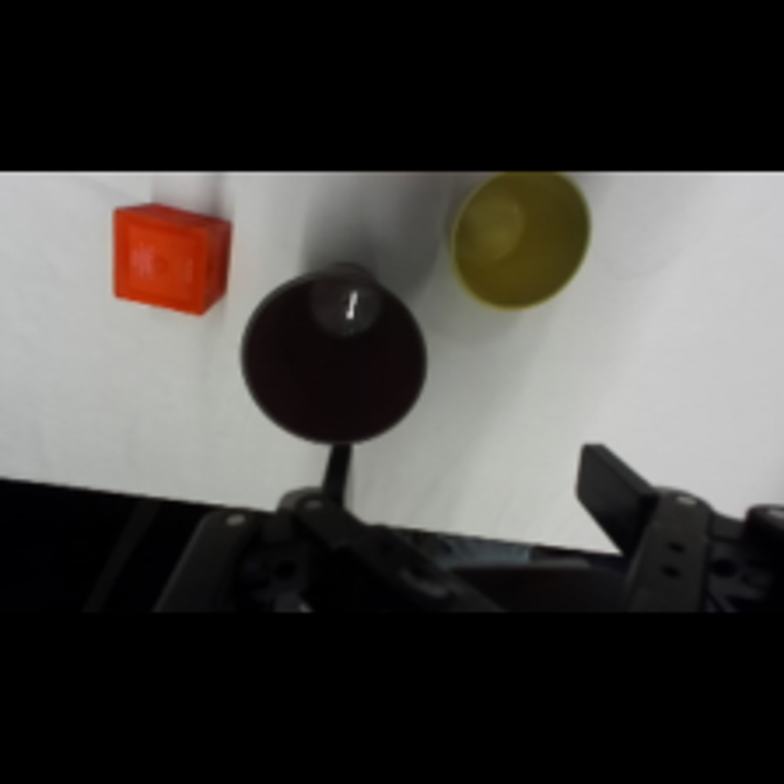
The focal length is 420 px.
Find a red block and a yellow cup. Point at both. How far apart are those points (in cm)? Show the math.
Red block: at (166, 257), depth ≈ 26.6 cm
Yellow cup: at (519, 239), depth ≈ 31.4 cm
Difference across the image ≈ 23.8 cm
Depth difference = 31.4 − 26.6 = 4.8 cm
Straight-line distance = √(difference across the image² + depth difference²) = √(23.8² + 4.8²) = 24.3 cm
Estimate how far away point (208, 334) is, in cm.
34.0
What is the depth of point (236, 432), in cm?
37.9
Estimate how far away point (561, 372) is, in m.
0.37
